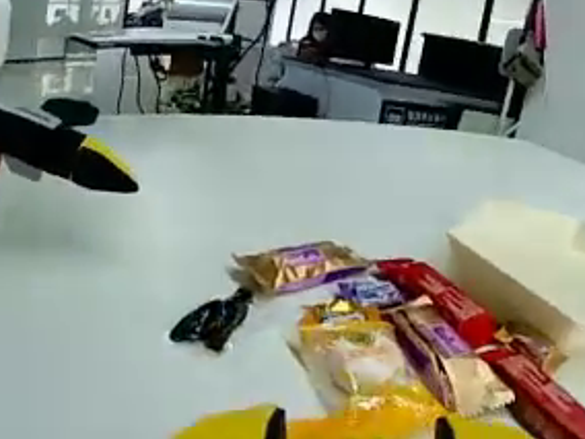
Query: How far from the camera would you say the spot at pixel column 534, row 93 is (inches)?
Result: 90.4
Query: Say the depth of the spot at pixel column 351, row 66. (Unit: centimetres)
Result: 287.7
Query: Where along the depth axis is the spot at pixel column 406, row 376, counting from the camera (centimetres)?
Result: 17.7
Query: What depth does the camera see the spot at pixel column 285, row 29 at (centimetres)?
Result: 545.0
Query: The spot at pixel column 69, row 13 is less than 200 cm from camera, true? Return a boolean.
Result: False
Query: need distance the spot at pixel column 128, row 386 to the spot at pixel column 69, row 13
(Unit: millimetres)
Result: 6568
